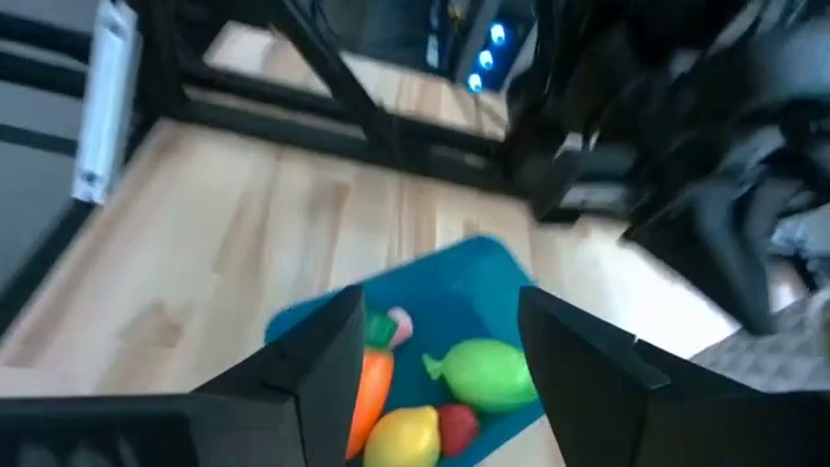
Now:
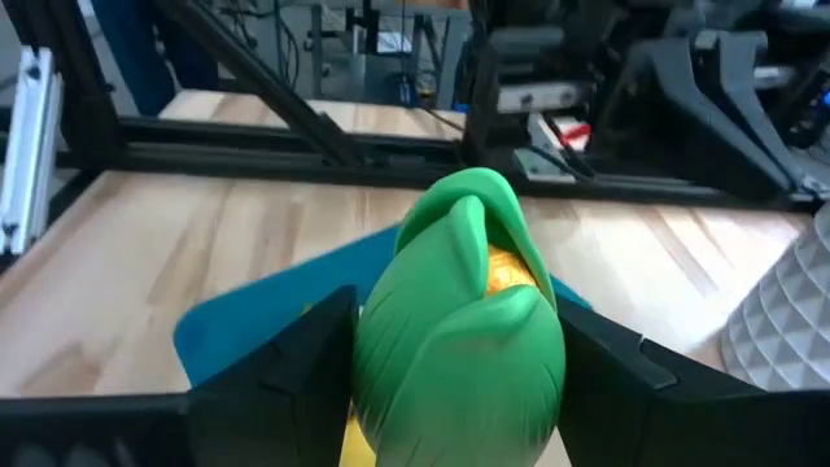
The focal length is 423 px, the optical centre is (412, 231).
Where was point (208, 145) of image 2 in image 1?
[260, 105]
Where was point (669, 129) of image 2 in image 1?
[690, 253]
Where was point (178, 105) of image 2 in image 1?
[229, 47]
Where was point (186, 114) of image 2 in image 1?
[237, 59]
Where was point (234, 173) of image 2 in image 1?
[285, 141]
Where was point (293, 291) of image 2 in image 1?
hidden
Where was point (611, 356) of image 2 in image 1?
on the gripper
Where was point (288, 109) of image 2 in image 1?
[349, 98]
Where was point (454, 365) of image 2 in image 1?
out of view
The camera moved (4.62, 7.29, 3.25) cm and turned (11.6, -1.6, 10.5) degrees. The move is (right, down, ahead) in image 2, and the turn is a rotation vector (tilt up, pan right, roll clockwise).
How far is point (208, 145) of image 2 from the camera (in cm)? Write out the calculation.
In image 1: (260, 105)
Lens distortion: small
With the camera's turn undone = (260, 105) rotated by (-11.6, 1.6, -10.5) degrees = (266, 222)
Parallax in y = 222 − 145 = 77 px
Pixels from centre = 222 − 231 = -9 px
Depth = (focal length × move down − pixels from centre × move ahead) / parallax = (423 × 7.29 − (-9) × 3.25) / 77 = (3083.67 − (-29.25)) / 77 = 3112.92 / 77 = 40.4 cm
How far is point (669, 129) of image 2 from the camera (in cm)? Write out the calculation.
In image 1: (690, 253)
Lens distortion: small
With the camera's turn undone = (690, 253) rotated by (-11.6, 1.6, -10.5) degrees = (720, 287)
Parallax in y = 287 − 129 = 158 px
Pixels from centre = 287 − 231 = 56 px
Depth = (focal length × move down − pixels from centre × move ahead) / parallax = (423 × 7.29 − 56 × 3.25) / 158 = (3083.67 − 182) / 158 = 2901.67 / 158 = 18.4 cm
